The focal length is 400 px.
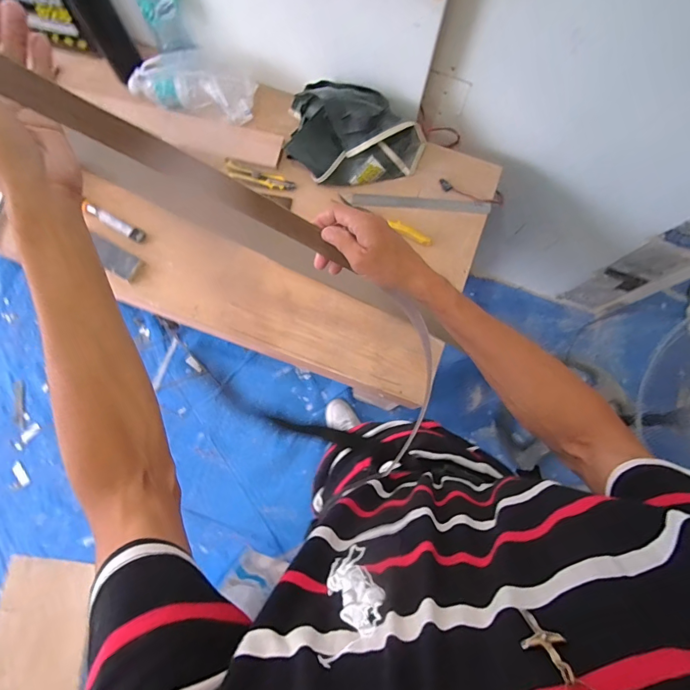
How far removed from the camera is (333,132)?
2.797 ft

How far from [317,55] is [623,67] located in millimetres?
672

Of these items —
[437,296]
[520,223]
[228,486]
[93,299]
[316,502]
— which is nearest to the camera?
[93,299]

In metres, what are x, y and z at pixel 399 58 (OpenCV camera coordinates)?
(0.107, -0.560, 0.782)

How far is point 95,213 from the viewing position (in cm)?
88.8

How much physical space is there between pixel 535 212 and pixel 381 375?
74.1cm

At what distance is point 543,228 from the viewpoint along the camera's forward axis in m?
1.208

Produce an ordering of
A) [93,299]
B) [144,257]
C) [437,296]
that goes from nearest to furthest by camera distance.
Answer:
[93,299]
[437,296]
[144,257]

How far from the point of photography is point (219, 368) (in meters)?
1.451

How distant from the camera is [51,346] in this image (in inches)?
12.35

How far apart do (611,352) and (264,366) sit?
4.335 feet

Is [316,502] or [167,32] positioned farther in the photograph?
[167,32]

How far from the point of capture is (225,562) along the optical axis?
129.8cm

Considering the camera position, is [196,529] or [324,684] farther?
[196,529]

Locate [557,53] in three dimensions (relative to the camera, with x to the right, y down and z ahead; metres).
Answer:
(0.515, -0.705, 0.970)

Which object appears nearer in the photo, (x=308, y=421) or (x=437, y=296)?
(x=437, y=296)

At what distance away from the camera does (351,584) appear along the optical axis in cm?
25.1

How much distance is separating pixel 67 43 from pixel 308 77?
607 millimetres

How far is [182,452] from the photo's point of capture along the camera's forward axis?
136.4cm

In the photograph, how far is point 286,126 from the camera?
932mm

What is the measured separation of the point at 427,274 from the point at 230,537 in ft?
4.058

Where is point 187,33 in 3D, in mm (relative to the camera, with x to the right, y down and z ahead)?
(-354, -701, 900)

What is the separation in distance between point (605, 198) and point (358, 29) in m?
0.767
